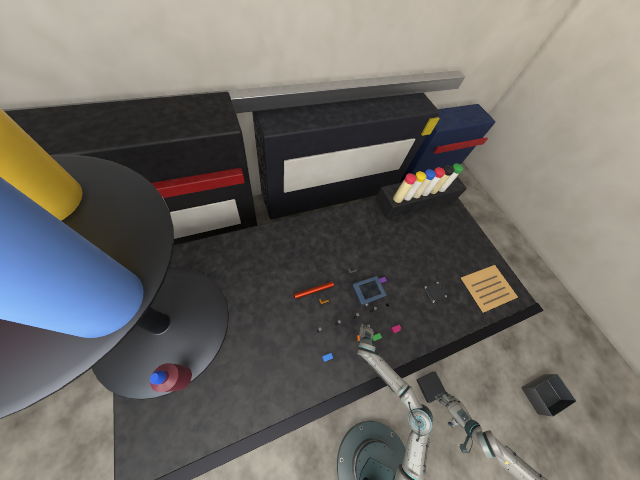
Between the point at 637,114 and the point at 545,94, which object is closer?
the point at 637,114

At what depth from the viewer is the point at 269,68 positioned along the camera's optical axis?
70.48 inches

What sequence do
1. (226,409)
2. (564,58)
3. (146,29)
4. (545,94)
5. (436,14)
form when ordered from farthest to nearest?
1. (545,94)
2. (564,58)
3. (436,14)
4. (146,29)
5. (226,409)

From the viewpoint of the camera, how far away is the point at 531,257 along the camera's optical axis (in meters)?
2.977

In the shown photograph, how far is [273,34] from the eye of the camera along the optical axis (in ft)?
5.328

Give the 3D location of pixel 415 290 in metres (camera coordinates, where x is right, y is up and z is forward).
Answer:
(0.646, -0.342, 1.709)

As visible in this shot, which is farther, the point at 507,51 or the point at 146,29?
the point at 507,51

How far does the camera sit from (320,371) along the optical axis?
1.400 meters

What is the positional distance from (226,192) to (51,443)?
81.49 inches

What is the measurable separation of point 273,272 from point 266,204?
1.232 m

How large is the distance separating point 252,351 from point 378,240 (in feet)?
3.657

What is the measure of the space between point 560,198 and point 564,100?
956mm

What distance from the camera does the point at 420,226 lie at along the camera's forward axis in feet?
6.485

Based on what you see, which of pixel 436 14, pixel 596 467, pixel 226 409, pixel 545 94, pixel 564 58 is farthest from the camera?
pixel 545 94

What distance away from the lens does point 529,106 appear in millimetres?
2723

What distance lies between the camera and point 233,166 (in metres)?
1.809

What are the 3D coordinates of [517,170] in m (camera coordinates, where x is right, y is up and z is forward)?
(2.343, 0.825, 2.997)

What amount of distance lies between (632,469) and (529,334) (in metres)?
1.140

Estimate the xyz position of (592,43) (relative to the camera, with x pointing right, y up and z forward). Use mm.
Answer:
(2351, 1695, 2179)

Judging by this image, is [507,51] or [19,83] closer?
[19,83]

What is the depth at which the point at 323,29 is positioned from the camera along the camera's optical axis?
1701mm

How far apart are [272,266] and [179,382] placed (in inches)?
30.41

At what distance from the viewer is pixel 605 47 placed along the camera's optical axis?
2116 mm
